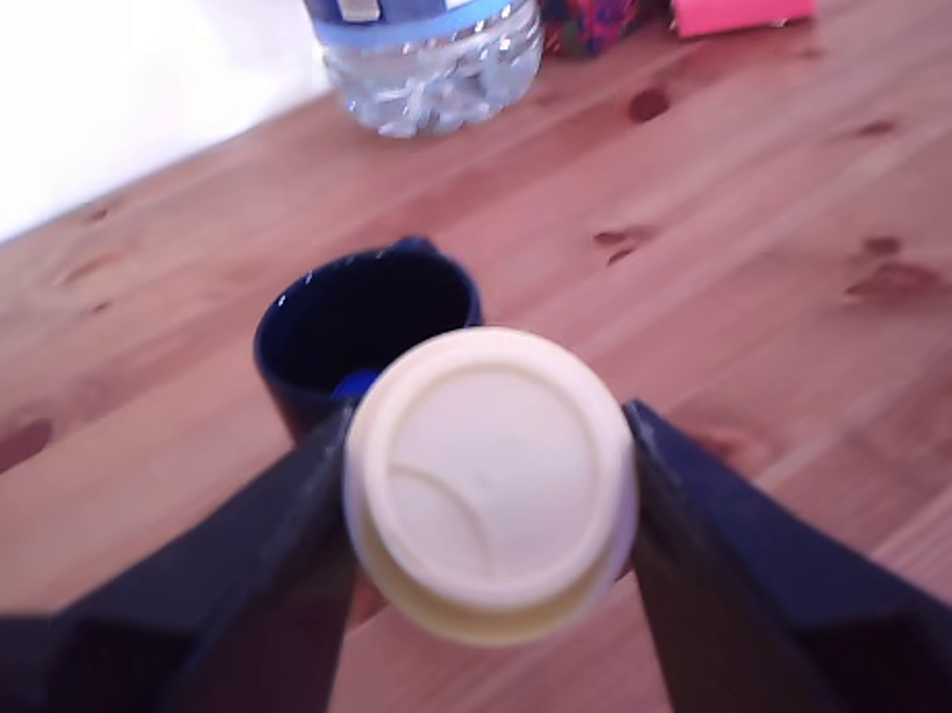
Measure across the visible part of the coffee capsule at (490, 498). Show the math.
Physical span ≈ 3.7 cm
Opposite edges: (490, 327), (490, 645)
Apparent span = 645 - 327 = 318 px
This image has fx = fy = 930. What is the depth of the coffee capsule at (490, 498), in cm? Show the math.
Depth = focal length × physical span / apparent span = 930 × 3.7 / 318 = 10.8 cm
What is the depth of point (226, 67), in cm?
67.1
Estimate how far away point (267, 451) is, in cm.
41.8
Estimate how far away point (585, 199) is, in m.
0.52
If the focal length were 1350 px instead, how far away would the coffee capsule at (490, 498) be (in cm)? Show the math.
Depth = focal length × physical span / apparent span = 1350 × 3.7 / 318 = 15.7 cm
